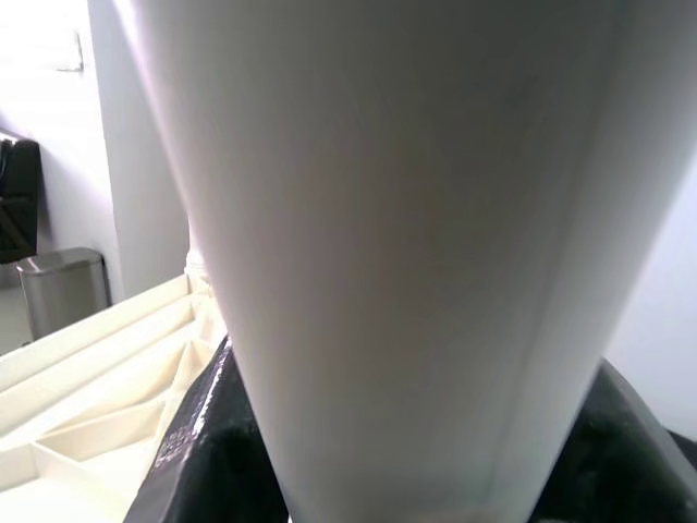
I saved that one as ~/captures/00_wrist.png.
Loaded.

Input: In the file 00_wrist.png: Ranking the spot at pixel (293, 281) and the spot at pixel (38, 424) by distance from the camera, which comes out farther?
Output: That would be the spot at pixel (38, 424).
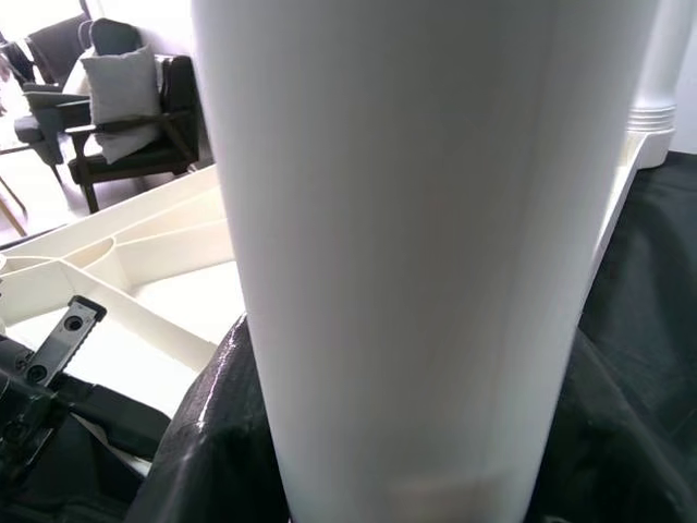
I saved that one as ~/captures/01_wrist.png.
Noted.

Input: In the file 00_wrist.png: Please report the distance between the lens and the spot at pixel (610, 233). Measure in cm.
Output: The depth is 4.7 centimetres.
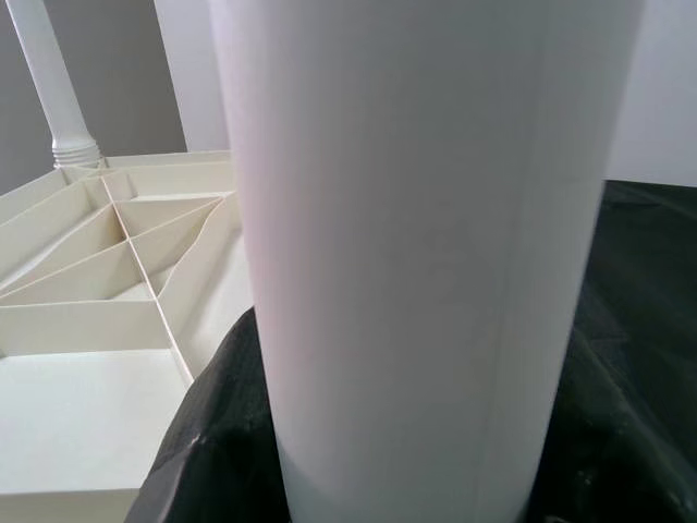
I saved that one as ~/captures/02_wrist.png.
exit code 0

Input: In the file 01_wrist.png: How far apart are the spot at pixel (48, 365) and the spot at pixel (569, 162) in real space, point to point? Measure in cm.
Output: Roughly 18.9 centimetres in a straight line.
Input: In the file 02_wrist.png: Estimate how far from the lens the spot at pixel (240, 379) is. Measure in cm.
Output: About 6.3 centimetres from the camera.
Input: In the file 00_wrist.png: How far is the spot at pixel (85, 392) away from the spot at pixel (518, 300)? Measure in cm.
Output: Around 48.5 centimetres, point to point.
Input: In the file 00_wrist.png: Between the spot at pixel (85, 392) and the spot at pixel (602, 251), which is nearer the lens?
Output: The nearer one is the spot at pixel (602, 251).
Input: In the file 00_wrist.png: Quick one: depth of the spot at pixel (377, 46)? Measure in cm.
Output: Estimated at 3.6 centimetres.
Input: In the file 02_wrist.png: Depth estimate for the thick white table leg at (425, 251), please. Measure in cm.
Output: The thick white table leg at (425, 251) sits about 4.9 centimetres away.
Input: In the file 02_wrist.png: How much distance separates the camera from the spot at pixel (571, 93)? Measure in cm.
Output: It's about 4.3 centimetres away.
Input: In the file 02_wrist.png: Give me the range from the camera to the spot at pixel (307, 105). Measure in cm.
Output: Roughly 4.3 centimetres.
